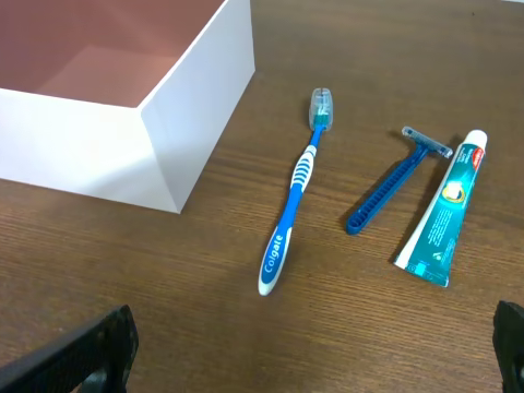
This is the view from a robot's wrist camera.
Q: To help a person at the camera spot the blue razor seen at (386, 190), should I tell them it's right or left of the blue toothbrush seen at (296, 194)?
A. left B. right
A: B
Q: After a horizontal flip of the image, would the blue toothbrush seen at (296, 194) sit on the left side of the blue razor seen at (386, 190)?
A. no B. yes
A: A
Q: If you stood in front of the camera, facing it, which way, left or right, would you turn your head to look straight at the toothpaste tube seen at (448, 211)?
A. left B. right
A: A
